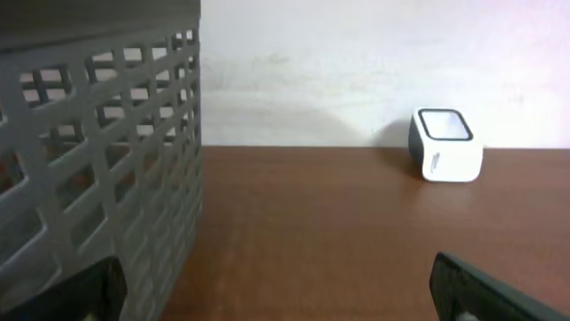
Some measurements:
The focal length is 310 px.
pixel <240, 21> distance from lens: 543 mm
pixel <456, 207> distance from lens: 445 mm
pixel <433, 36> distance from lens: 541 mm
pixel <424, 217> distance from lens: 427 mm
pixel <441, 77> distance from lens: 571 mm
